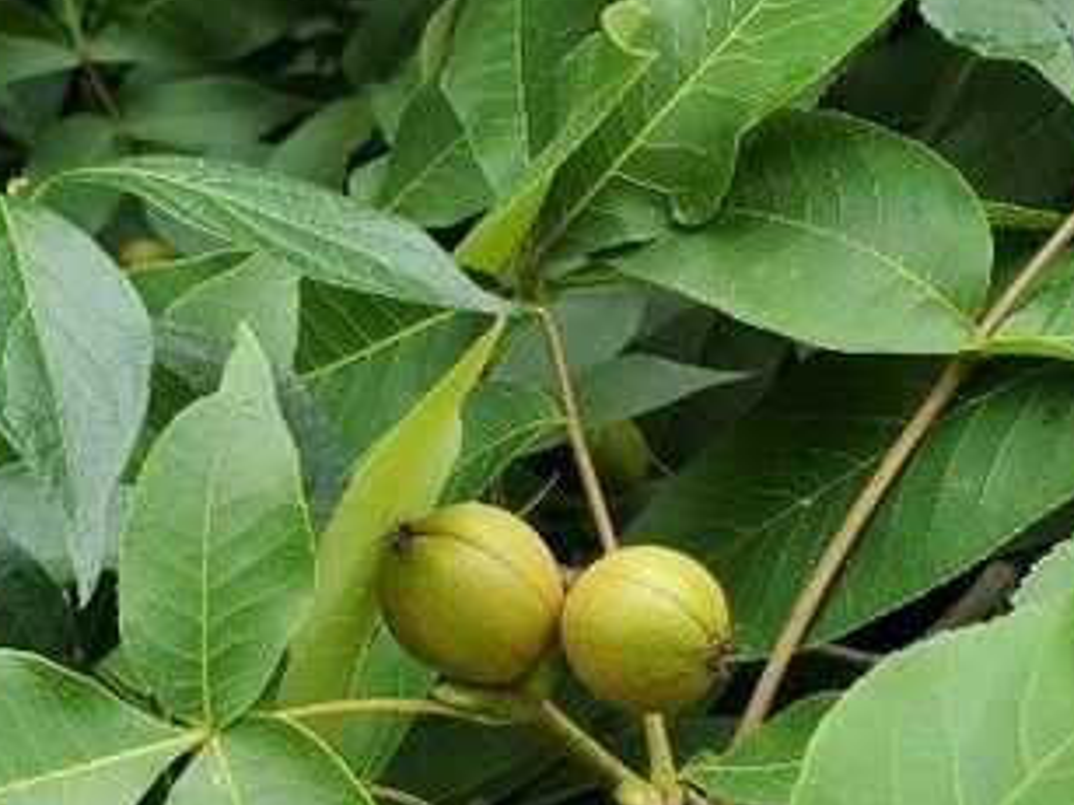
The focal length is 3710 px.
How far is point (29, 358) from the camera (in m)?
0.58
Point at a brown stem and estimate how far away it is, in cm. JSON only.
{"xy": [932, 418], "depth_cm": 64.5}
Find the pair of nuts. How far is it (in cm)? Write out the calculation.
Position in the image: (530, 610)
Endpoints: (383, 572), (722, 649)
Apparent span = sqrt((722 - 383)**2 + (649 - 572)**2) = 348 px
Real span ~ 5.5 cm
Depth = focal length * real span / apparent span = 3710 * 5.5 / 348 = 58.6 cm
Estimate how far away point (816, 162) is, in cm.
65.8
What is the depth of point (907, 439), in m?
0.64
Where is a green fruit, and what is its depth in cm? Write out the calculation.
Position in the image: (470, 593)
Endpoints: (397, 530), (547, 652)
Apparent span = sqrt((547 - 397)**2 + (652 - 530)**2) = 193 px
Real span ~ 3.0 cm
Depth = focal length * real span / apparent span = 3710 * 3.0 / 193 = 57.7 cm
